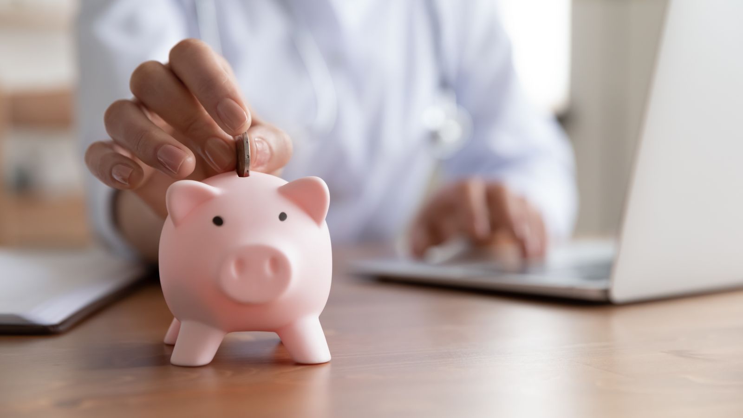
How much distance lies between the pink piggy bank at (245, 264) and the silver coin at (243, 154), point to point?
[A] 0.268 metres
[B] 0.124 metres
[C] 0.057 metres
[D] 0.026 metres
[C] 0.057 metres
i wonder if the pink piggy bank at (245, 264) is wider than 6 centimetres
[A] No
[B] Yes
[B] Yes
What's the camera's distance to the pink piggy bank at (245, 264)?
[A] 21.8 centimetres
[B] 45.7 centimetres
[B] 45.7 centimetres
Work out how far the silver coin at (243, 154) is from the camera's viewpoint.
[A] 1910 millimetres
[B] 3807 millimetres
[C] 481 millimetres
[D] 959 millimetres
[C] 481 millimetres
